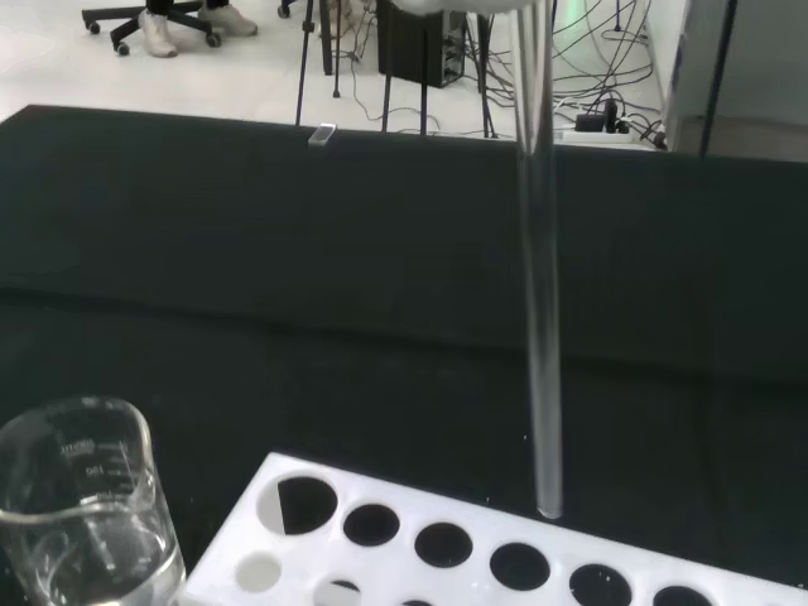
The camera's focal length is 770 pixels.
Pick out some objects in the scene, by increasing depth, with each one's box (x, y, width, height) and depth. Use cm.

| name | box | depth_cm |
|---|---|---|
| clear glass beaker | [0, 396, 184, 210] | 29.3 |
| black tripod | [463, 0, 95, 139] | 270.9 |
| black computer tower | [376, 0, 90, 87] | 279.6 |

